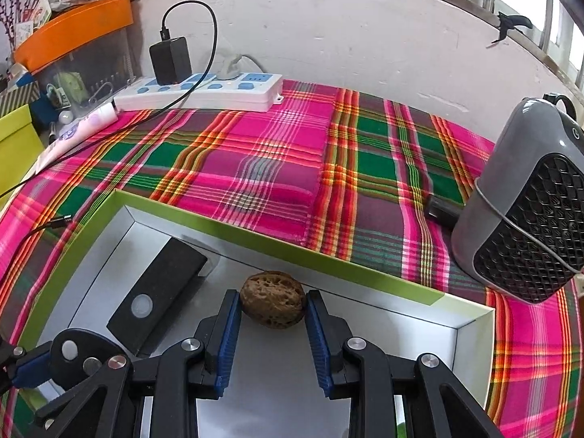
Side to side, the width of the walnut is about 3.0 centimeters.
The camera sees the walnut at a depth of 10.5 centimeters.
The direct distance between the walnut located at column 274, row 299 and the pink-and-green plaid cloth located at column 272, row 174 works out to 11.4 centimeters.
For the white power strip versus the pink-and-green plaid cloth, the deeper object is the white power strip.
